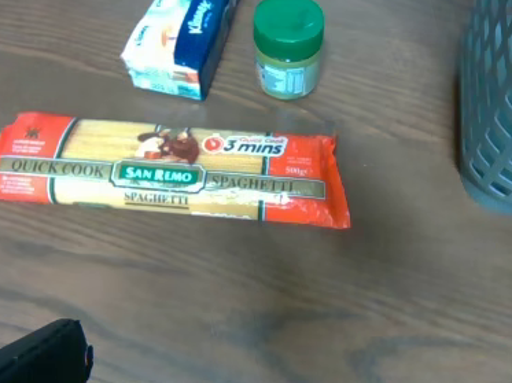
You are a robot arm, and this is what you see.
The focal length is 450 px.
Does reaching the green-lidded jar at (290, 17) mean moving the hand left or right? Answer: left
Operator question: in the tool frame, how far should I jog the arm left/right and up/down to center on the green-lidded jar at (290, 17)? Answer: 1.1 cm to the left; 3.4 cm up
